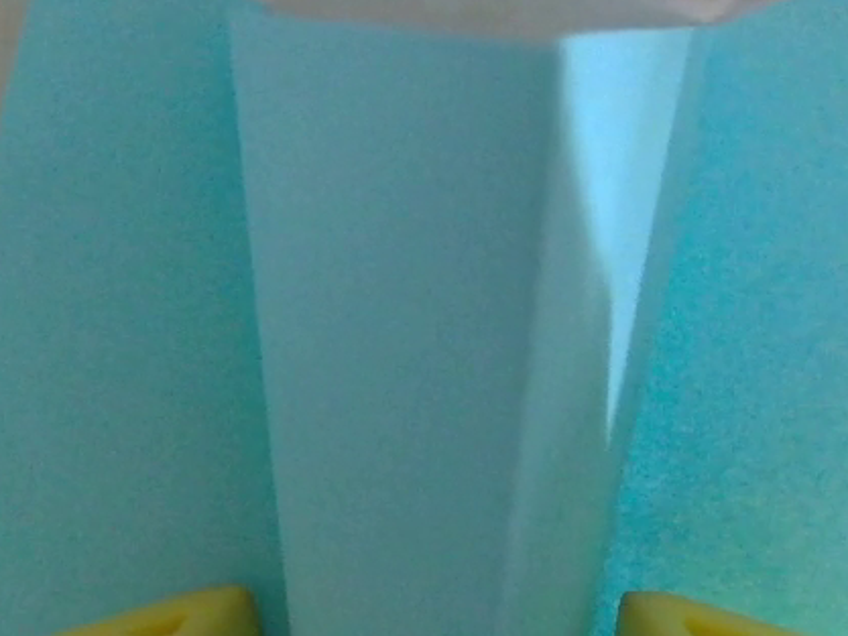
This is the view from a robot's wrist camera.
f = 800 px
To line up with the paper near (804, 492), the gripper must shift right.
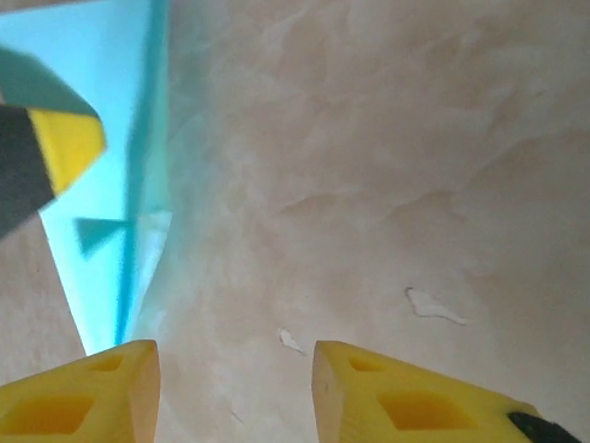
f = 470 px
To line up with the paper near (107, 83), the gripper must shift left.
